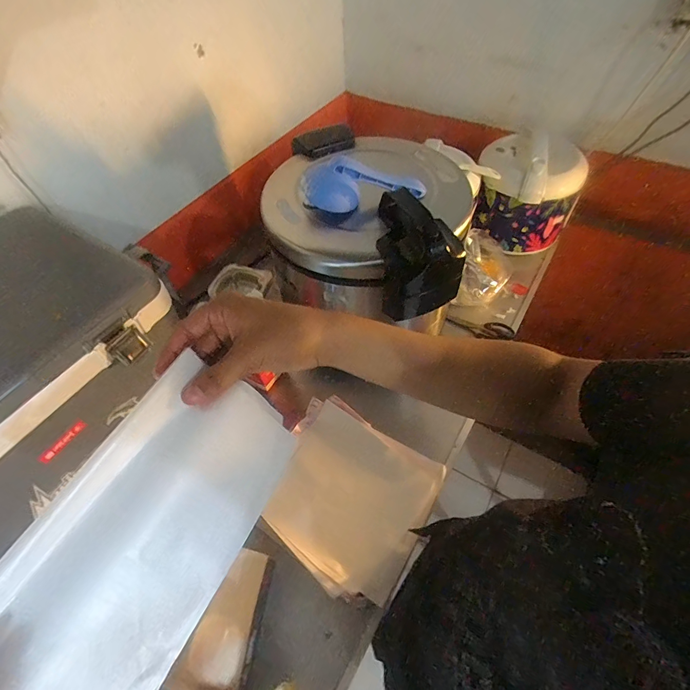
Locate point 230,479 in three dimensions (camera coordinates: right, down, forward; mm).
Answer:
(-93, 109, 317)

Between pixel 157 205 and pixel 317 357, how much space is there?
2.386 ft

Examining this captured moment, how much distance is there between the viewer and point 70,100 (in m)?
0.666

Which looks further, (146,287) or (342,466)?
(342,466)

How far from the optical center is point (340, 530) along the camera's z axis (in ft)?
2.230

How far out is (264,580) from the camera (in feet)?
2.105

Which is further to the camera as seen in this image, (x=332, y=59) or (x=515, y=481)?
(x=515, y=481)

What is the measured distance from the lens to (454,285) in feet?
1.938

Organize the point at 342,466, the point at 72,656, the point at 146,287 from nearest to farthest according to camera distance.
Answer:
1. the point at 72,656
2. the point at 146,287
3. the point at 342,466

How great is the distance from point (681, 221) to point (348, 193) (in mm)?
940

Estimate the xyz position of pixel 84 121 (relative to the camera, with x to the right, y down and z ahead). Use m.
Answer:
(-0.464, -0.398, 0.698)

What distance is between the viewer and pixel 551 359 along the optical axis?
1.284 feet

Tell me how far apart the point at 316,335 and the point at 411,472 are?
1.582 feet

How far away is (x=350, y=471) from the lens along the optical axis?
2.426 ft

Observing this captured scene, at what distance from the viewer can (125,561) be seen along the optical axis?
26.0 cm

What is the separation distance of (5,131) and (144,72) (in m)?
0.271

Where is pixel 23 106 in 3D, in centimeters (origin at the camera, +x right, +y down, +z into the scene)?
(-50.2, -37.3, 61.2)

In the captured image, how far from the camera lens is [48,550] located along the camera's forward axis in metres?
0.255

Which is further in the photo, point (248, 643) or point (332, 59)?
point (332, 59)

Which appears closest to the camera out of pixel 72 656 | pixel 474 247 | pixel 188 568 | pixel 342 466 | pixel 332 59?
pixel 72 656

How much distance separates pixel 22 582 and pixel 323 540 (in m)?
0.490

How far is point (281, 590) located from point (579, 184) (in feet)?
3.474

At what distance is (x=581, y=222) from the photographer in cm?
114.1
